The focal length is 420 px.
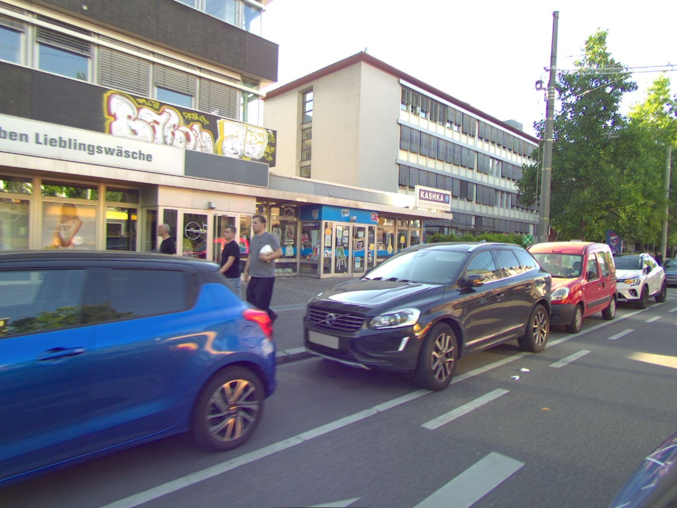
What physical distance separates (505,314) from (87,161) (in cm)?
1013

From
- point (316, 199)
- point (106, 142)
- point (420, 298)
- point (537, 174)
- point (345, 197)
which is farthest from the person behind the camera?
point (537, 174)

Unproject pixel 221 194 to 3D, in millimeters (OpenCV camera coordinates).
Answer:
(-3667, -1801, 12960)

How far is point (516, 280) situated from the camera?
20.1 ft

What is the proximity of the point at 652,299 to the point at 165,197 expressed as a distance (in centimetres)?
1562

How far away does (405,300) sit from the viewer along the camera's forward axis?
4589 mm

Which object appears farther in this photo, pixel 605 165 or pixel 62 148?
pixel 605 165

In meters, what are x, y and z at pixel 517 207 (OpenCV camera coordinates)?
(22.01, -5.56, 52.62)

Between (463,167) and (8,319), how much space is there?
145 feet

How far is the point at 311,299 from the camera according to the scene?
5.29 meters

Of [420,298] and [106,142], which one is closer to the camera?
[420,298]

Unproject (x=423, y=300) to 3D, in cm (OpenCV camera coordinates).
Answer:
(92, 49, 462)

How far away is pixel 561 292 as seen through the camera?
27.1ft

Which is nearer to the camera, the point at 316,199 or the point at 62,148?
the point at 62,148

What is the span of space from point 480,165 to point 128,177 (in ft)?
136

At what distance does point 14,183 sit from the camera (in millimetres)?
10736

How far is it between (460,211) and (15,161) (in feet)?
129

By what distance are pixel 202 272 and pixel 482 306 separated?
11.6 feet

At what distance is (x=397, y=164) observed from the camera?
35.9 metres

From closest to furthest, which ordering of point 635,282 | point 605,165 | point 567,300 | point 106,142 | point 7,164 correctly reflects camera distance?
point 567,300 → point 7,164 → point 106,142 → point 635,282 → point 605,165

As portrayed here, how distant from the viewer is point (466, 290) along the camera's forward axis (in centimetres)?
522

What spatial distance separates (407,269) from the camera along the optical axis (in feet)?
23.0

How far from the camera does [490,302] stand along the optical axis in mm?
5450
